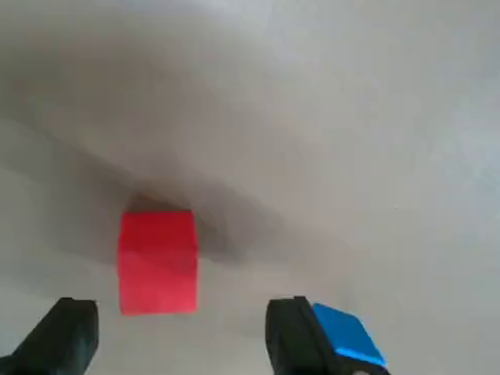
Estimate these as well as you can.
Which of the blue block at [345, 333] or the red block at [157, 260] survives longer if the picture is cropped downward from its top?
the blue block
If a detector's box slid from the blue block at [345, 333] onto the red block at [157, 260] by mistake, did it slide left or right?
left
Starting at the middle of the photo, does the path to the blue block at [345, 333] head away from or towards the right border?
towards
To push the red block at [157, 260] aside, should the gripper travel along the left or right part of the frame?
left
